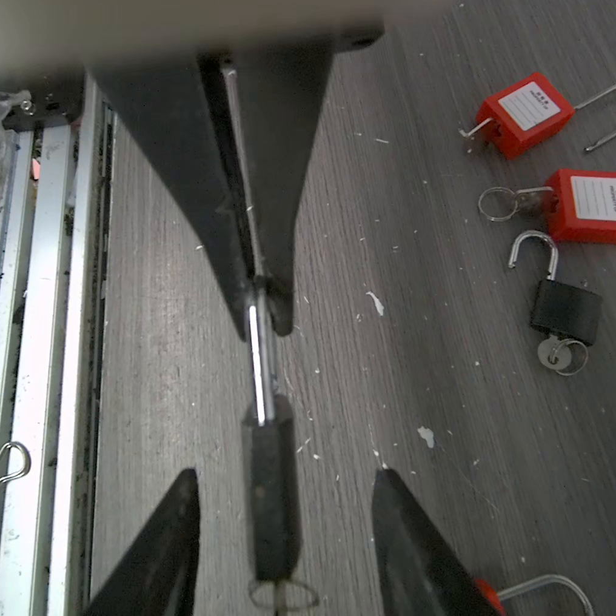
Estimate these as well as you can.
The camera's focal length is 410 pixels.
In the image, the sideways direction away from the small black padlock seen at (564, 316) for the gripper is left.
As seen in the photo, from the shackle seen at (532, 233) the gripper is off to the left.
